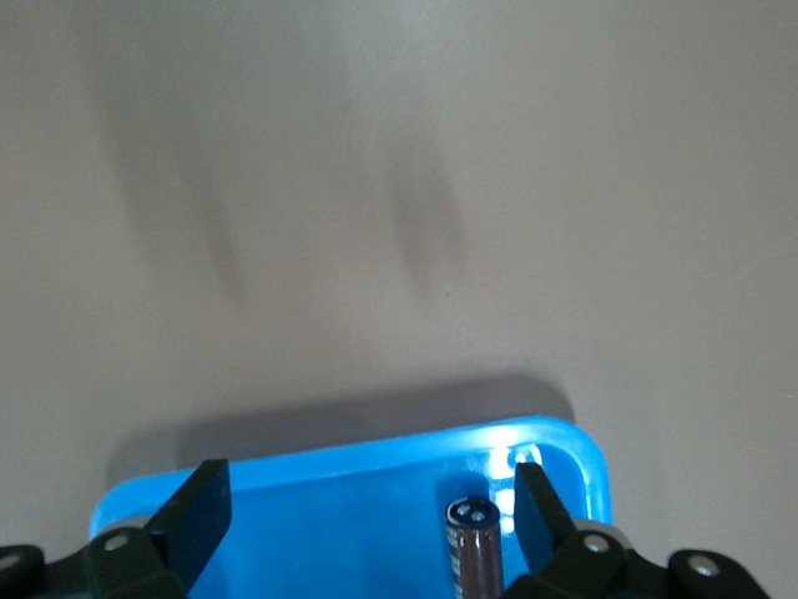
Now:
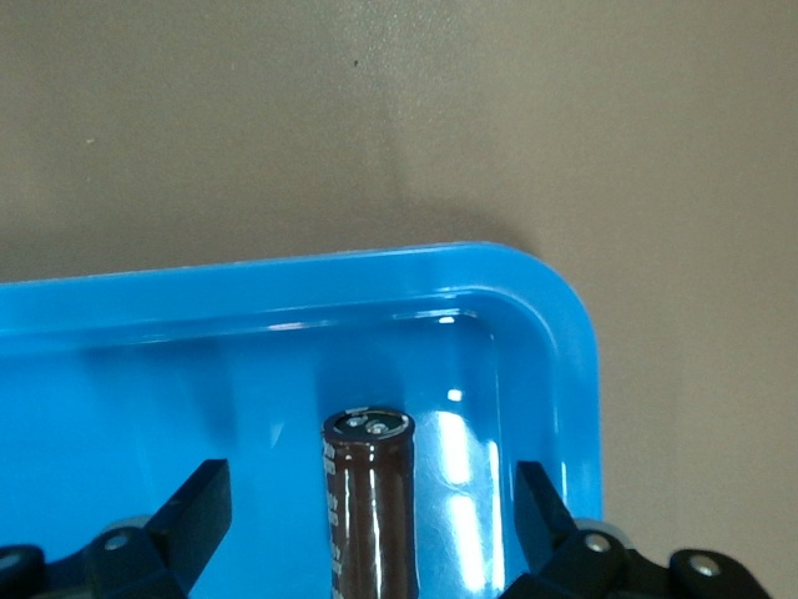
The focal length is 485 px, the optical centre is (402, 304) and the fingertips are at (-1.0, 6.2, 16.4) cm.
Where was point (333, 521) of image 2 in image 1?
[457, 572]
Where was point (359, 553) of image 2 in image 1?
[474, 591]
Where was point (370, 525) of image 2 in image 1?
[479, 575]
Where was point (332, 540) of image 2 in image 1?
[456, 583]
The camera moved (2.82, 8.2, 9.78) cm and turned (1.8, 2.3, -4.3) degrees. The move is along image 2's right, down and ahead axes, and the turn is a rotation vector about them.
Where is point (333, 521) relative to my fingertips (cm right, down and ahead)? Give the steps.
Same point in image 1: (457, 572)
Lens distortion: small
With the camera's turn undone = (457, 572) rotated by (-1.8, -2.3, 4.3) degrees = (417, 594)
Parallax in x = 417 - 333 = 84 px
Pixels from centre = 417 - 402 = 15 px
Depth = (focal length * move right - pixels from centre * move ahead) / parallax = (485 * 2.82 - 15 * 9.78) / 84 = (1367.7 - 146.7) / 84 = 1221 / 84 = 14.5 cm
Right of the camera = (x - centre x) * depth / focal length = (333 - 402) * 14.5 / 485 = -2.1 cm
Down from the camera = (y - centre y) * depth / focal length = (521 - 304) * 14.5 / 485 = 6.5 cm
From the fingertips = (right, down, depth) - fingertips = (-2.1, 6.5, 14.5) - (-1.0, 6.2, 16.4) = (-1.1, 0.3, -1.9) cm
Between the fingers? yes
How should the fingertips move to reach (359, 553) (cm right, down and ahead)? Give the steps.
Same point in image 1: (474, 591)
Lens distortion: small
With the camera's turn undone = (474, 591) rotated by (-1.8, -2.3, 4.3) degrees = (433, 615)
Parallax in x = 433 - 359 = 74 px
Pixels from centre = 433 - 402 = 31 px
Depth = (focal length * move right - pixels from centre * move ahead) / parallax = (485 * 2.82 - 31 * 9.78) / 74 = (1367.7 - 303.18) / 74 = 1064.52 / 74 = 14.4 cm
Right of the camera = (x - centre x) * depth / focal length = (359 - 402) * 14.4 / 485 = -1.3 cm
Down from the camera = (y - centre y) * depth / focal length = (553 - 304) * 14.4 / 485 = 7.4 cm
From the fingertips = (right, down, depth) - fingertips = (-1.3, 7.4, 14.4) - (-1.0, 6.2, 16.4) = (-0.3, 1.2, -2.0) cm
Between the fingers? maybe
